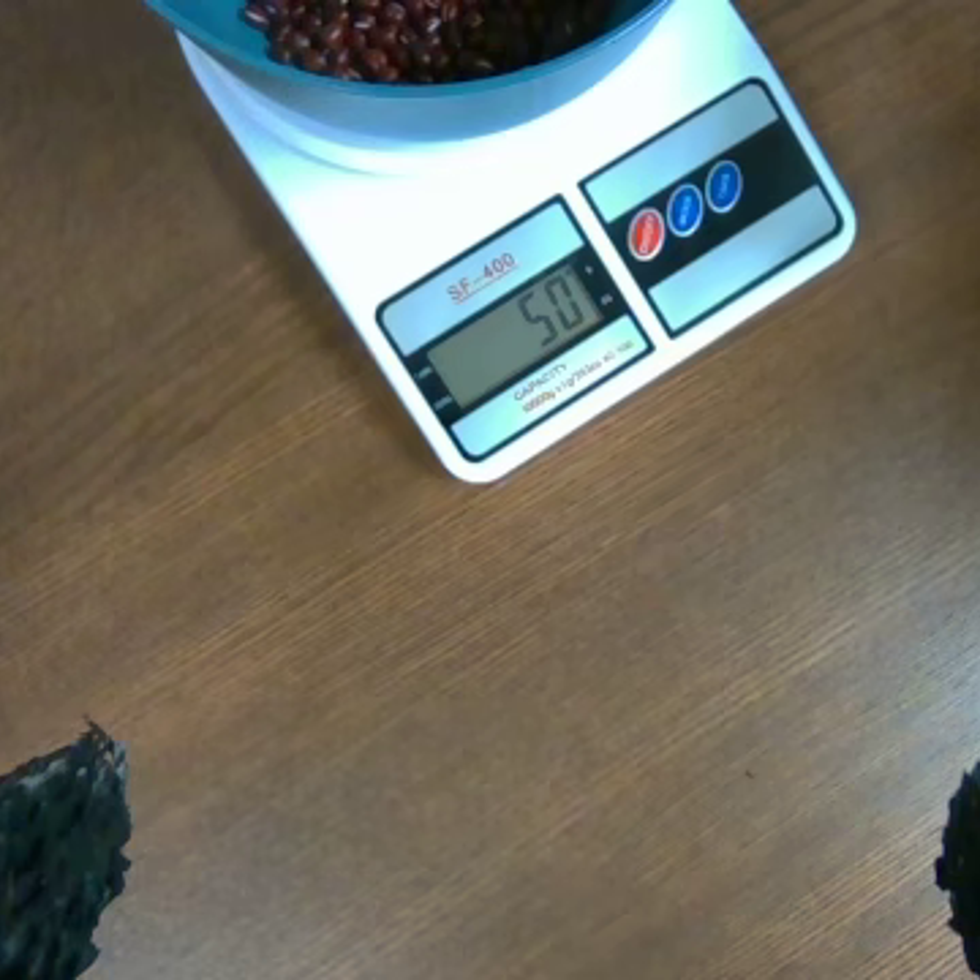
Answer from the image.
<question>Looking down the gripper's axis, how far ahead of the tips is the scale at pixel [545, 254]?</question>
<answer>~203 millimeters</answer>
